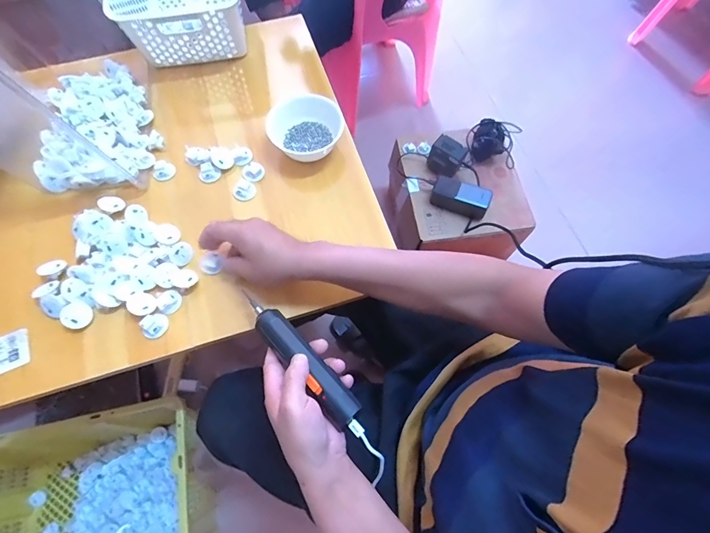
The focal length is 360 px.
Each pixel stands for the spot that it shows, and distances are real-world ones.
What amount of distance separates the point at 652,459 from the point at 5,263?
722mm

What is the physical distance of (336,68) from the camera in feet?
3.389

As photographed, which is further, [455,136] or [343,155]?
[455,136]

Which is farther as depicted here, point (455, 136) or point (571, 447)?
point (455, 136)

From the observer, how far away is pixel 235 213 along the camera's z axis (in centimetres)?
54.3

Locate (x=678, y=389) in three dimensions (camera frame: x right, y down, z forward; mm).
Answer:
(179, 68, 201)

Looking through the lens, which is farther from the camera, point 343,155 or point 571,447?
point 343,155

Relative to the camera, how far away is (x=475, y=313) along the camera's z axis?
38.8 centimetres

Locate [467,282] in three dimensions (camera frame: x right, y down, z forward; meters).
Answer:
(0.122, 0.017, 0.392)

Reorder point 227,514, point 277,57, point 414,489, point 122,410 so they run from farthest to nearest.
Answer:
point 277,57 → point 227,514 → point 122,410 → point 414,489

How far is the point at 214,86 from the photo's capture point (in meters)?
0.683

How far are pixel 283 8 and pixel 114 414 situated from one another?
112.2 cm

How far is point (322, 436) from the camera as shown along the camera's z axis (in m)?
0.351

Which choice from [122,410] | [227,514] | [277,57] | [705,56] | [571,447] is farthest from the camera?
[705,56]

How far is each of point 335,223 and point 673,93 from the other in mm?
1692

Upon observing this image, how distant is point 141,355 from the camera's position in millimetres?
462

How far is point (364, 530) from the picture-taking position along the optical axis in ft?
1.102

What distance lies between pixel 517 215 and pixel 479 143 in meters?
0.192

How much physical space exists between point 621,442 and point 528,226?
2.324 feet

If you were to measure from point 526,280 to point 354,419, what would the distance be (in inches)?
8.72

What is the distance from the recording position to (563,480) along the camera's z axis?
0.800ft

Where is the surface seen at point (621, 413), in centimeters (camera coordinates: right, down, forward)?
(16.7, 9.1, 22.7)

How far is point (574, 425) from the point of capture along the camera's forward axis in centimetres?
25.9
